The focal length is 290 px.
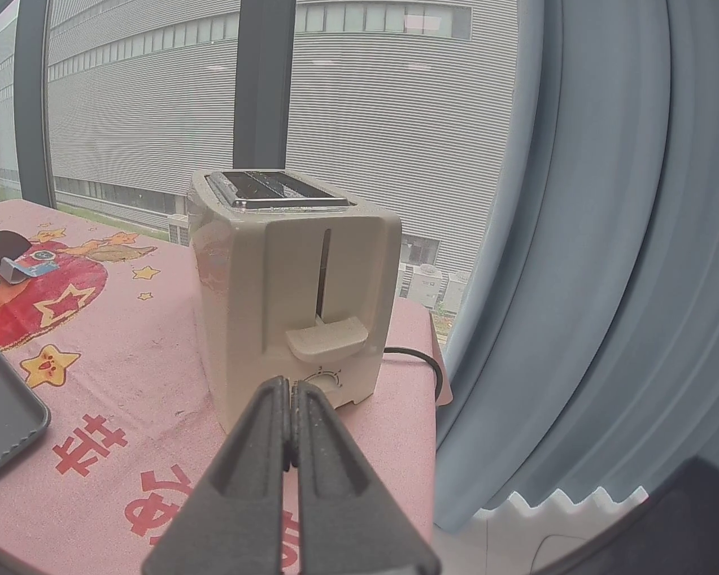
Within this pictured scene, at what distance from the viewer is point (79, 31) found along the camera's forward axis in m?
0.563

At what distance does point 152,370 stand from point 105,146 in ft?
3.842

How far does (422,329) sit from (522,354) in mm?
293

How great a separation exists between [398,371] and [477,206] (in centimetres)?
51.9

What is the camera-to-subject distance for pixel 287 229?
0.473ft

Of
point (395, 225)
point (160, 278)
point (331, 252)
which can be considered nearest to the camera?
point (331, 252)

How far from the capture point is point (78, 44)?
23.34 inches

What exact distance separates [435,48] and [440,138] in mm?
204

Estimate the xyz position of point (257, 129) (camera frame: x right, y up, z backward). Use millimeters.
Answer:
(-233, 374, -599)

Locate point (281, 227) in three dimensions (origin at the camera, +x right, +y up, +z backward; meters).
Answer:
(-0.039, 0.030, -0.142)

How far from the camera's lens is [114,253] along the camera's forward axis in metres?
0.372

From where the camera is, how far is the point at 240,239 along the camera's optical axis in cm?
13.3

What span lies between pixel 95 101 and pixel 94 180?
1.152ft

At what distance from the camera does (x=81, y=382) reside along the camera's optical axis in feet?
0.597

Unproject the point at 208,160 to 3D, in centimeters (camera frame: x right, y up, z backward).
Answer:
(-45.2, 38.0, -75.4)

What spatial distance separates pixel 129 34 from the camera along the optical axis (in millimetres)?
573

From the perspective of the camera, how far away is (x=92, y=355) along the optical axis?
0.209 metres

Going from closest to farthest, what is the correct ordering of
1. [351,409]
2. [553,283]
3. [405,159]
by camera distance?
[351,409] → [553,283] → [405,159]

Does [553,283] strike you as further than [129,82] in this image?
No

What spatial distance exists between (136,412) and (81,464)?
2.35 inches

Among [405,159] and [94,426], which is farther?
[405,159]

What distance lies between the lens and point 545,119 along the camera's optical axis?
397 millimetres

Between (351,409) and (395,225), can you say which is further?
(351,409)
